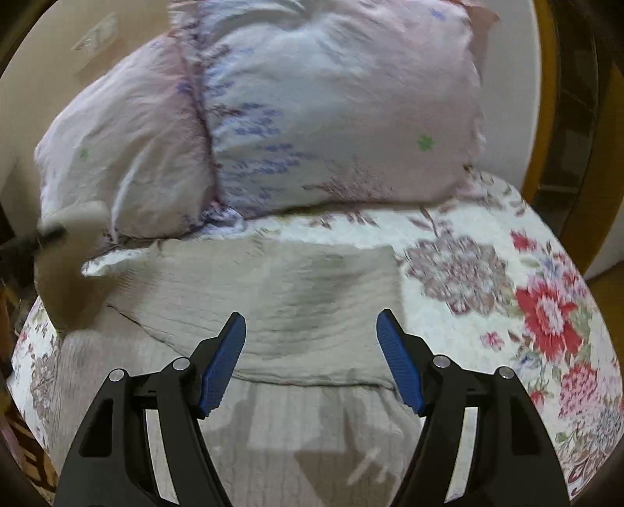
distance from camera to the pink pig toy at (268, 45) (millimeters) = not in this picture
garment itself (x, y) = (280, 295)
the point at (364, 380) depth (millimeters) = 171
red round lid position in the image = no red round lid visible
